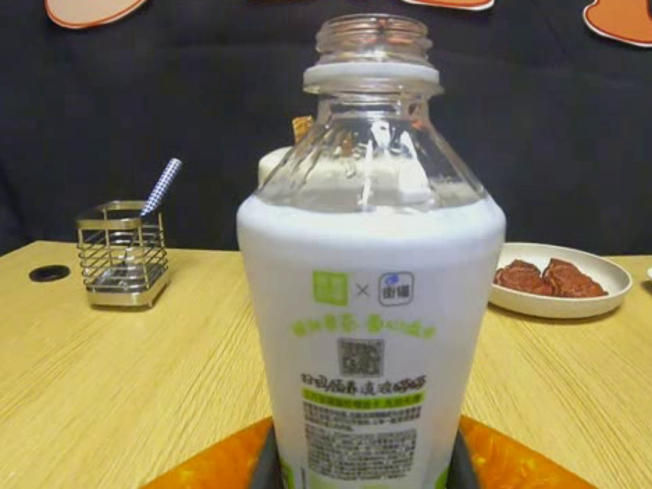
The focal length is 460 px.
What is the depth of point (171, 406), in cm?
23.6
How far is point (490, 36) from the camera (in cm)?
55.1
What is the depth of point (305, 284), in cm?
8.3
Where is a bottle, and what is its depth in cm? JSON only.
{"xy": [370, 221], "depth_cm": 8.0}
